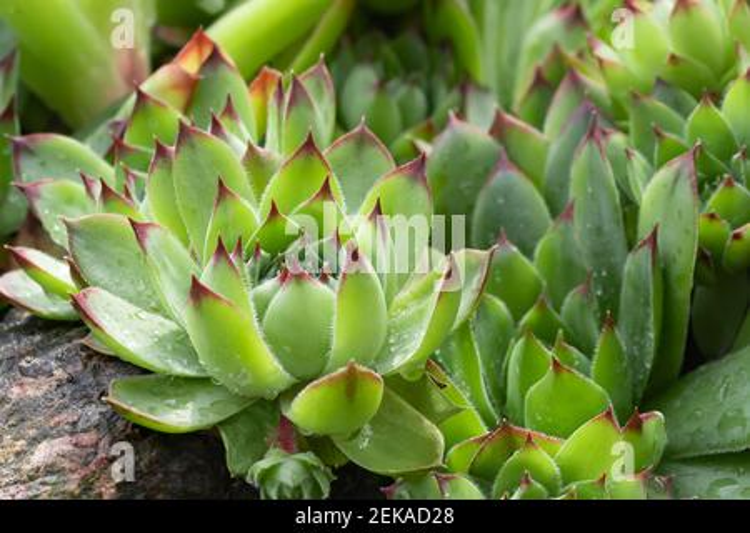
If you measured straight from the green succulent leaf located at (672, 257) to pixel (354, 242) with a ruler, what would you get (m)? Answer: 0.057
Give me the range from the camera to the green succulent leaf located at (672, 257). Use m. Answer: 0.328
how far apart pixel (467, 265) and pixel (19, 229)
Use m. Answer: 0.096
